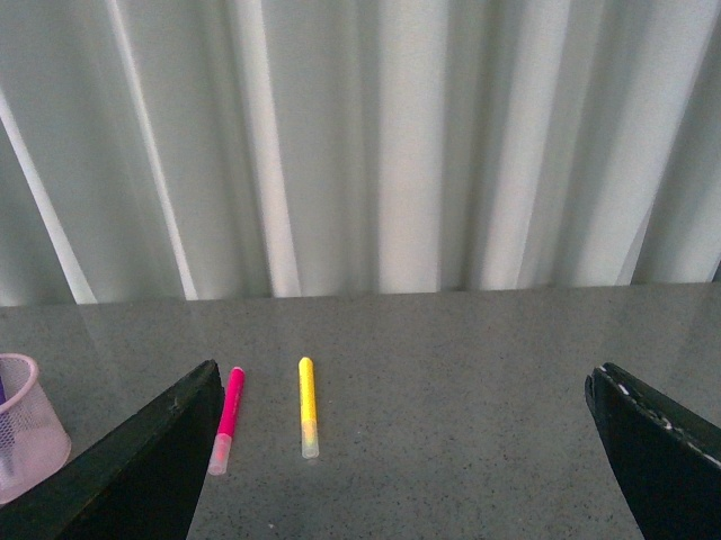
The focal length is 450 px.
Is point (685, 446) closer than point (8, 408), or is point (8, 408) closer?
point (685, 446)

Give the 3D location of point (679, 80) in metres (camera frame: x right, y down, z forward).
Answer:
(0.374, -0.229, 0.522)

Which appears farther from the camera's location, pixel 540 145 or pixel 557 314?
pixel 557 314

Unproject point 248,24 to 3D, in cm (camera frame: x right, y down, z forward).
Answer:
(-12.3, -27.5, 48.6)

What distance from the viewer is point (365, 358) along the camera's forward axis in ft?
1.773

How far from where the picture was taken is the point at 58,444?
410 mm

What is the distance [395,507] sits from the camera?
14.58 inches

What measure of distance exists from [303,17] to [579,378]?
1.665 feet

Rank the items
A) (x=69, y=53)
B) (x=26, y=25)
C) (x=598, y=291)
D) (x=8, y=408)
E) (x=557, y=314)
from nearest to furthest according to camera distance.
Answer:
(x=8, y=408) < (x=26, y=25) < (x=69, y=53) < (x=557, y=314) < (x=598, y=291)

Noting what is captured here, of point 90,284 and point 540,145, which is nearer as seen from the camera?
point 540,145

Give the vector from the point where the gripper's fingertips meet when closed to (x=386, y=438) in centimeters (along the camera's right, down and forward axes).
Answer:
(1.7, 13.5, 33.4)

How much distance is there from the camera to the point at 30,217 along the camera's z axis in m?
0.633

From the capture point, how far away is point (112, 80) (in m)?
0.536

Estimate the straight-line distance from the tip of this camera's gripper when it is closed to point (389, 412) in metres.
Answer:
0.382

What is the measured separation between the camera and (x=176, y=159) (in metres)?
0.559

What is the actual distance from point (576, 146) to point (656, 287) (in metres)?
0.255

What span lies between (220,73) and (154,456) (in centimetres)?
56.0

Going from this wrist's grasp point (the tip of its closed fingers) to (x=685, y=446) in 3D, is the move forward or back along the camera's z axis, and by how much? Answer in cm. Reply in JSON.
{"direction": "back", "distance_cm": 2.9}

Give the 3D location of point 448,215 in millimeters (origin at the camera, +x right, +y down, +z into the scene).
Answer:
(124, -85, 636)

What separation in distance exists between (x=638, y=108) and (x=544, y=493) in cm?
46.7

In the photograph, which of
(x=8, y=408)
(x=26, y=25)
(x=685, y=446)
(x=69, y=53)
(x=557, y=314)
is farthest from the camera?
(x=557, y=314)

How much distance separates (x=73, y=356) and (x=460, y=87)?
1.930ft

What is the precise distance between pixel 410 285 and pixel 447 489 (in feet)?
1.113

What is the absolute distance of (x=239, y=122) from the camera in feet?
1.851

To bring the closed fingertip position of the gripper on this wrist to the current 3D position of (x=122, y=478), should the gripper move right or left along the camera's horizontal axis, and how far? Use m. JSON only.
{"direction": "left", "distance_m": 0.043}

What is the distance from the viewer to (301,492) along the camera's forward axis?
0.386 m

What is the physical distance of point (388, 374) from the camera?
514 millimetres
